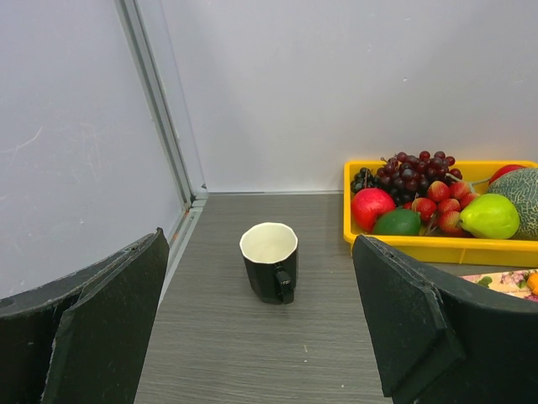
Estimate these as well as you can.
I'm about to grab the black cup at <270, 246>. How wide is it? No need to be exact. Say it as you would aloud.
Seven centimetres

How far does the black cup at <270, 246> extend at its longest? No need to be exact. Say it as you would aloud.
Twelve centimetres

Give the depth of the black cup at <270, 246> relative to the camera. No need to be exact. Say it as you would aloud.
Fifty-one centimetres

